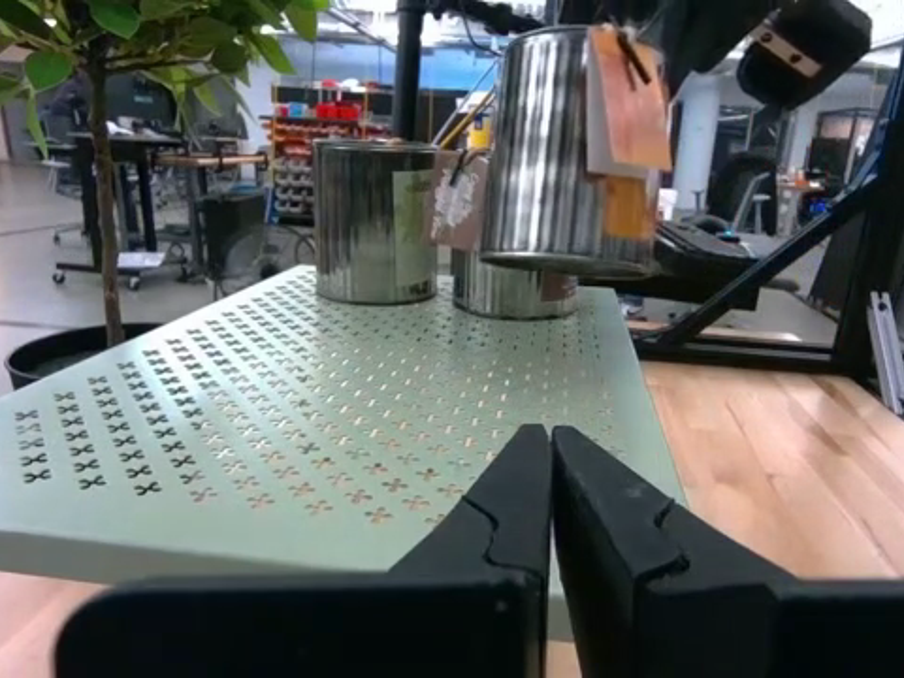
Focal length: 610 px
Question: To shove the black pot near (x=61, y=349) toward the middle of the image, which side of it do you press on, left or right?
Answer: left

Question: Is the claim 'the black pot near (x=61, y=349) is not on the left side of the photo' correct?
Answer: no

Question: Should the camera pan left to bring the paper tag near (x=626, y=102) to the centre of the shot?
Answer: no

